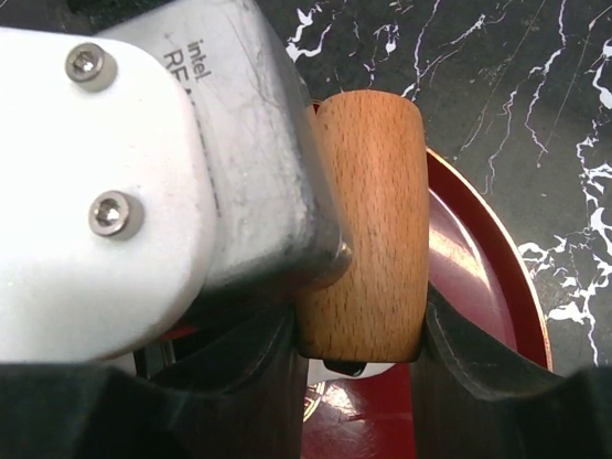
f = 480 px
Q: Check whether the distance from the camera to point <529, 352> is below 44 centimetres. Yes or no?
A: yes
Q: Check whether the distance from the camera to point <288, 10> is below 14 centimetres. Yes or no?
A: no
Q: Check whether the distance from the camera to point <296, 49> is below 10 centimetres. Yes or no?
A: no
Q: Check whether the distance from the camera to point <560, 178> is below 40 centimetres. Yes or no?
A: yes
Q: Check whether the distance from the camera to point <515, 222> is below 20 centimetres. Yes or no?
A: no
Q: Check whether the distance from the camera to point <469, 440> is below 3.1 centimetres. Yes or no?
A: no
